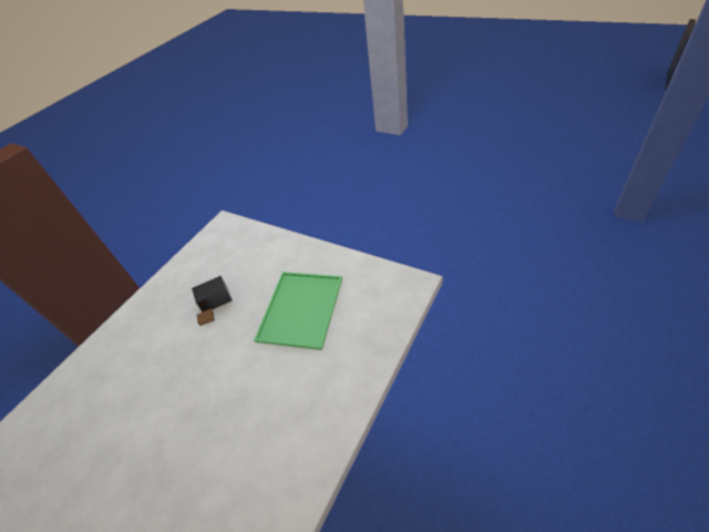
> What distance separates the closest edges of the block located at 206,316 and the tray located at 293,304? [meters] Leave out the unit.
0.119
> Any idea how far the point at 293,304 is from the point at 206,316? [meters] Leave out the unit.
0.201
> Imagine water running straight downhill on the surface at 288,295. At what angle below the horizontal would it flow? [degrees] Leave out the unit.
0
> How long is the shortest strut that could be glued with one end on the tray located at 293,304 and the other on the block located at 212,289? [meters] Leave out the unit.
0.100
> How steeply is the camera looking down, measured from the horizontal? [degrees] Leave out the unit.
47
